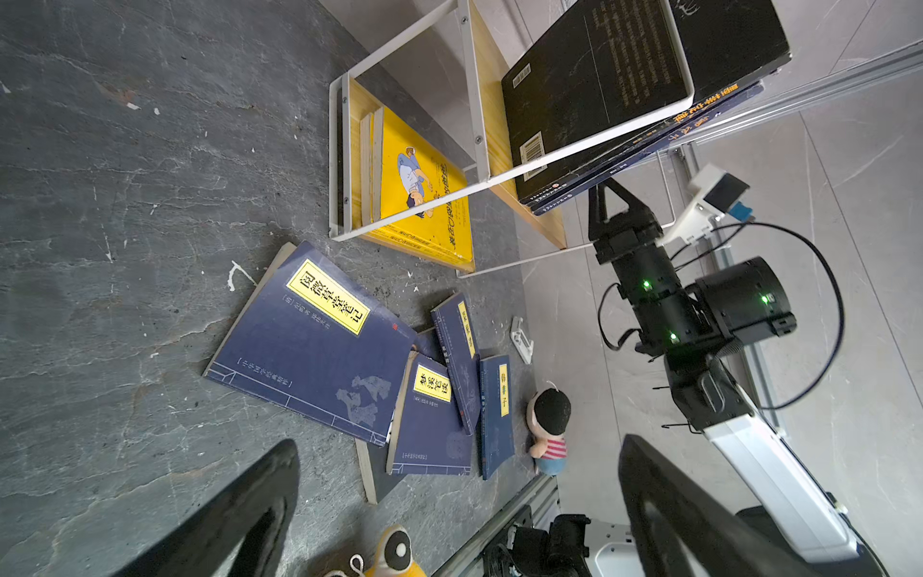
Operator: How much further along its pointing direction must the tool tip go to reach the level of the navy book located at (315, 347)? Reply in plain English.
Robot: The along-axis distance from the fingertips to the navy book located at (315, 347) works out to 19.4 centimeters.
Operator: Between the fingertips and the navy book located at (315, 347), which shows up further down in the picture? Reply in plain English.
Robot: The fingertips are further down in the picture.
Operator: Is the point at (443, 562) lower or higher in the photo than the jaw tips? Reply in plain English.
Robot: The point at (443, 562) is lower in the photo.
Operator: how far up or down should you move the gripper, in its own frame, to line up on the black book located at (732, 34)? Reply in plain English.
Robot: The gripper's vertical error to the black book located at (732, 34), expressed in its own frame, is 12.5 centimeters up.
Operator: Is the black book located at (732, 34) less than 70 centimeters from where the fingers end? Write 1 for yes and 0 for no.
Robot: 1
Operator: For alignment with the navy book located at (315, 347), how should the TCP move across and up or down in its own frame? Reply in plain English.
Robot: In the tool frame, pointing the fingers straight at the navy book located at (315, 347) calls for a shift of 14.0 centimeters left and 11.4 centimeters down.
